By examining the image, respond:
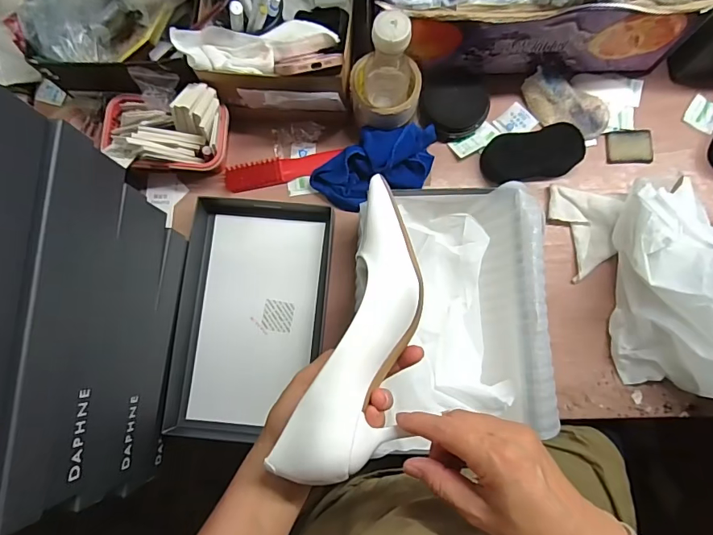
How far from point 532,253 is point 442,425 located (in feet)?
0.884

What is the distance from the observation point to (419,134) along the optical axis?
594 mm

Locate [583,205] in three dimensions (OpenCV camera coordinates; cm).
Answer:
(29.8, -8.1, 59.1)

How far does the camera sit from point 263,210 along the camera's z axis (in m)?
0.616

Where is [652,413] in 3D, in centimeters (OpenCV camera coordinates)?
(36.8, 18.2, 56.1)

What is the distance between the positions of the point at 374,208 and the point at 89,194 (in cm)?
24.6

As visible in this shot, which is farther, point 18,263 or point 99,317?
point 99,317

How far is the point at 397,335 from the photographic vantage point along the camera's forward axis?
13.47 inches

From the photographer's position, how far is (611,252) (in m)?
0.581

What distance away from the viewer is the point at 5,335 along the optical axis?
308 mm

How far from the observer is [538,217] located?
0.502 metres

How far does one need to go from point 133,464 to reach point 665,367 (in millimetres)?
631

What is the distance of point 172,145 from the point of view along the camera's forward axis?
586mm

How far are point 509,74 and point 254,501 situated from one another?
0.608 meters

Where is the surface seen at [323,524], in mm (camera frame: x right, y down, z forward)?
(-33, 254, 446)

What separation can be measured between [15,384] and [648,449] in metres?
1.262

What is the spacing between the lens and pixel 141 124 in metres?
0.570

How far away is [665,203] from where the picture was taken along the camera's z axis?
51.6cm

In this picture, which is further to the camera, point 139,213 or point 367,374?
point 139,213

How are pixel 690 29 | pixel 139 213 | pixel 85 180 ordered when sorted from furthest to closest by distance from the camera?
pixel 690 29
pixel 139 213
pixel 85 180

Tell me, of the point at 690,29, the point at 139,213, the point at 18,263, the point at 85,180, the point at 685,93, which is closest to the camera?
the point at 18,263

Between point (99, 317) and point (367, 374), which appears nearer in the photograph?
point (367, 374)

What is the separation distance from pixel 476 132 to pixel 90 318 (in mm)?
522
